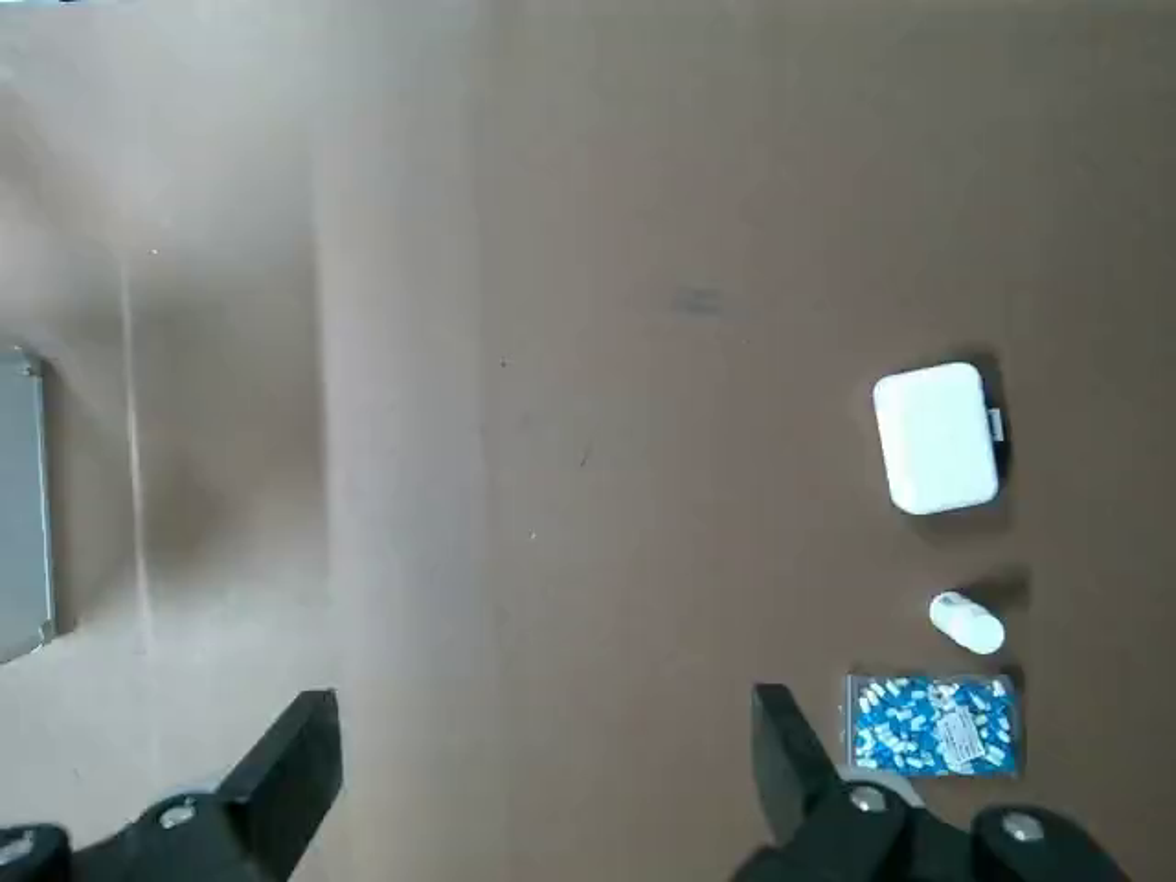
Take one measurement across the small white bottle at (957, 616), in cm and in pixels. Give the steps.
Real span ≈ 6.3 cm
Opposite edges: (932, 599), (1001, 645)
Span in pixels = √((1001 − 932)² + (645 − 599)²) = 83 px
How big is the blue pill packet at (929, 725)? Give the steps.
Real span ≈ 13.5 cm
Opposite edges: (848, 725), (1017, 725)
Span in pixels = 1017 − 848 = 169 px
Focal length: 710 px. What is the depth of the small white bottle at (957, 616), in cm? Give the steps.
Depth = focal length × real span / span in pixels = 710 × 6.3 / 83 = 53.9 cm
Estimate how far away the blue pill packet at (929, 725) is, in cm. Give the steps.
Depth = focal length × real span / span in pixels = 710 × 13.5 / 169 = 56.7 cm
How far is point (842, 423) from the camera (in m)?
0.56
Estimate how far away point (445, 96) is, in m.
0.56
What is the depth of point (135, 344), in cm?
58.2
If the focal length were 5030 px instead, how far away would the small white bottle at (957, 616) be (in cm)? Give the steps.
Depth = focal length × real span / span in pixels = 5030 × 6.3 / 83 = 381.8 cm
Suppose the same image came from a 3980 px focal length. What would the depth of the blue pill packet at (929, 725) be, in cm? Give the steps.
Depth = focal length × real span / span in pixels = 3980 × 13.5 / 169 = 317.9 cm
